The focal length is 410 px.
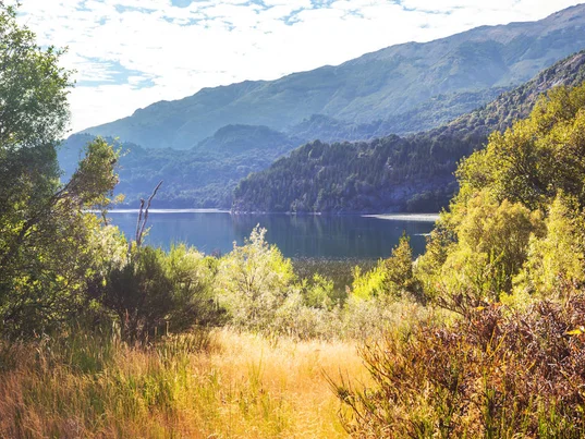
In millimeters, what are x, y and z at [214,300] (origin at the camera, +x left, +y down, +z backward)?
(2534, 2611, -13413)

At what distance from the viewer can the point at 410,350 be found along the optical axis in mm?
3697

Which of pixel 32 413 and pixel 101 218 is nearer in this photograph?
pixel 32 413

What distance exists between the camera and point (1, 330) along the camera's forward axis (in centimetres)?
842

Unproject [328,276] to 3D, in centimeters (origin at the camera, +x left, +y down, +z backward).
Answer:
(-630, 991, -7216)

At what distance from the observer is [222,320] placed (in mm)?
13495

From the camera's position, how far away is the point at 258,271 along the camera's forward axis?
28896mm

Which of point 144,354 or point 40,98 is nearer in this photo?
point 144,354

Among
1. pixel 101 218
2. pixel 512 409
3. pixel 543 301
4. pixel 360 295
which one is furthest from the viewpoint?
pixel 360 295

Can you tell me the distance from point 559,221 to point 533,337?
53.1 feet

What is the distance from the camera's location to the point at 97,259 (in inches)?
466

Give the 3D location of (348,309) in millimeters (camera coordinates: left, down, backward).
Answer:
(-4327, 7039, -32094)

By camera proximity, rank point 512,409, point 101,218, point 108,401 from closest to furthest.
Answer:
point 512,409
point 108,401
point 101,218

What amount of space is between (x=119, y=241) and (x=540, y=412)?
15902mm

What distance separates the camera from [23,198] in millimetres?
9971

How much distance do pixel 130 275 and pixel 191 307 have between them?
6.44ft

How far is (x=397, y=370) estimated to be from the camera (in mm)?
3699

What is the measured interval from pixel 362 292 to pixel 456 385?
41537 millimetres

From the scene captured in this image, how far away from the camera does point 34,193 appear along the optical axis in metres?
10.2

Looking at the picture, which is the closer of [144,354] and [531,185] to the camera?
[144,354]

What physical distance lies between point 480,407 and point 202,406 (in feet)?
10.8

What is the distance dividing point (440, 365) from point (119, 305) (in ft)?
32.8

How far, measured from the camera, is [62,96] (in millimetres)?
11572
